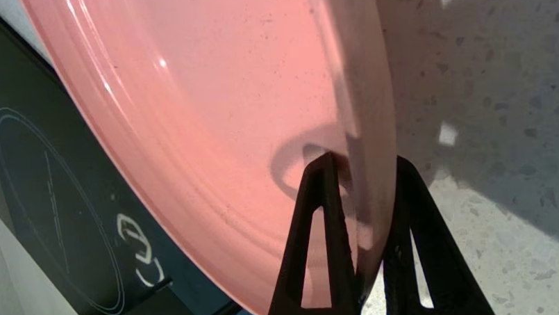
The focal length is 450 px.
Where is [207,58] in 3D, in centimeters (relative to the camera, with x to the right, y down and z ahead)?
(-2.8, -3.8, 18.3)

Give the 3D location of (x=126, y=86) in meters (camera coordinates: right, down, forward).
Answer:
(-0.071, -0.033, 0.223)

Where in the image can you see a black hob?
(57, 199)

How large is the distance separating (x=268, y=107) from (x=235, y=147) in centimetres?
3.4

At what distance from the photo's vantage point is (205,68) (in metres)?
0.188

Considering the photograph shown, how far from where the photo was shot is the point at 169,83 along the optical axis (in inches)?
8.25

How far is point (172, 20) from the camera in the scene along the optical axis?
0.190 metres

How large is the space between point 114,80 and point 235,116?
2.88 inches

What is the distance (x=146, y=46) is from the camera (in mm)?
211

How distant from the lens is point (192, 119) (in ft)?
0.686

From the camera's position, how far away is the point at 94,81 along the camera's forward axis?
8.97 inches

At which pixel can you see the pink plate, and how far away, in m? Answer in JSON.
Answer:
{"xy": [210, 75], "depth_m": 0.187}

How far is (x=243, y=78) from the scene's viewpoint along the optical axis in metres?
0.172

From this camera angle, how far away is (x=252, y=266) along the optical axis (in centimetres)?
20.0

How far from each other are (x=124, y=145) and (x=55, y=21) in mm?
64
